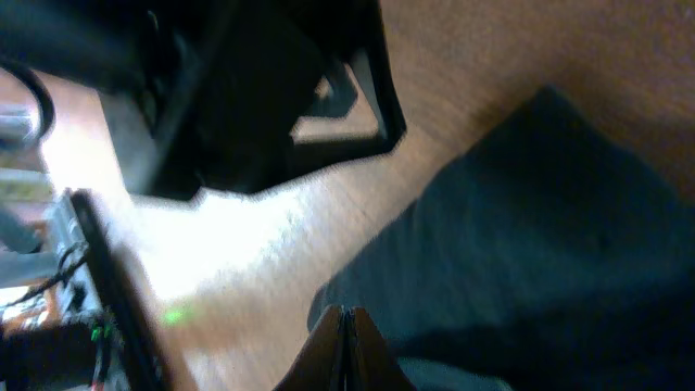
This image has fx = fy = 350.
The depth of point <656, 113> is 0.150 metres.
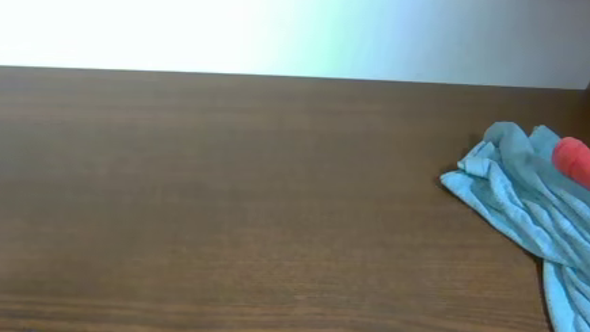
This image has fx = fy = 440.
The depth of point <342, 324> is 0.289 metres.
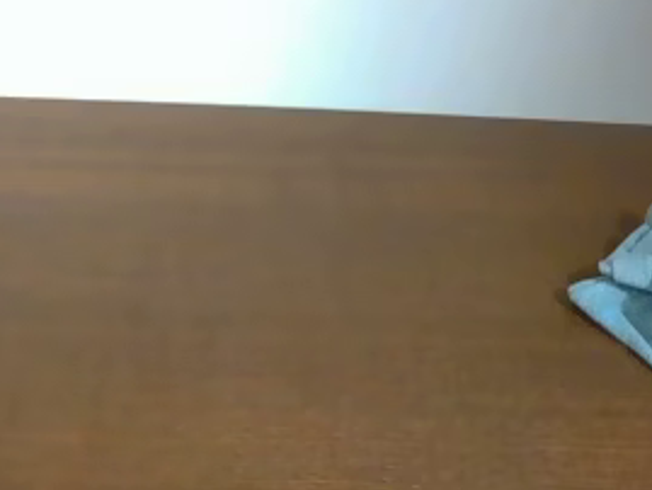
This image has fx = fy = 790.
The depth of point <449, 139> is 0.614 metres.
